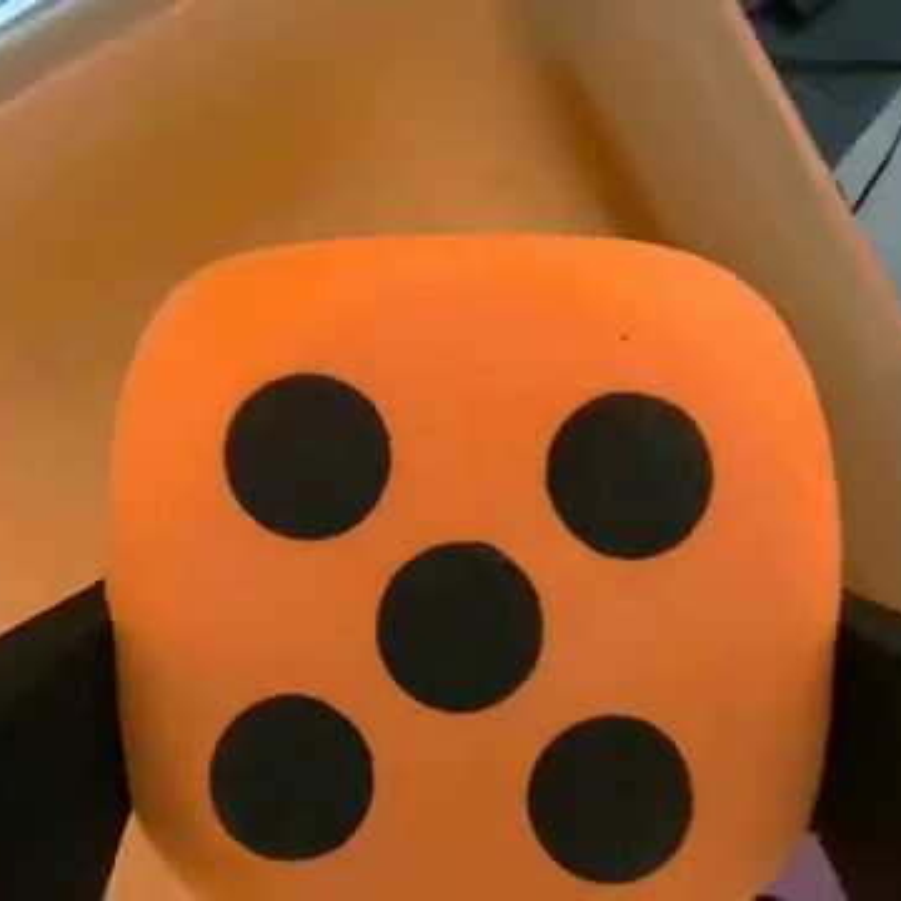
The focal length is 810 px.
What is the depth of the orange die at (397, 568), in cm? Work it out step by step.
Actual span ≈ 7.3 cm
Edges: (108, 568), (839, 568)
Apparent span = 839 - 108 = 731 px
Depth = focal length × actual span / apparent span = 810 × 7.3 / 731 = 8.1 cm
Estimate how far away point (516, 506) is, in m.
0.078
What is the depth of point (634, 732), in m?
0.079
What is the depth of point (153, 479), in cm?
8.0
